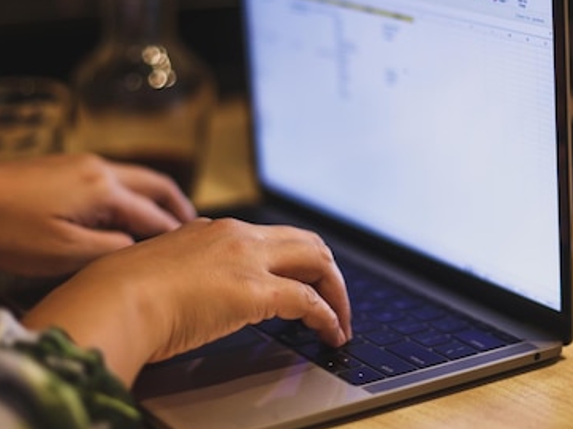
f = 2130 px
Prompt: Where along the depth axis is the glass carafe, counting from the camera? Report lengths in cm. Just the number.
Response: 139.9

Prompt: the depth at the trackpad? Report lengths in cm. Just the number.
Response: 106.0

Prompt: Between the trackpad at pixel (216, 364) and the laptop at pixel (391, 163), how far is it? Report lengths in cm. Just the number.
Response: 19.3

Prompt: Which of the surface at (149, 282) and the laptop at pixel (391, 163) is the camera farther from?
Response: laptop at pixel (391, 163)

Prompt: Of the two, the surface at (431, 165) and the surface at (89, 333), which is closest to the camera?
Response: surface at (89, 333)

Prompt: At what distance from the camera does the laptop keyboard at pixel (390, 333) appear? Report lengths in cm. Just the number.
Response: 110.0

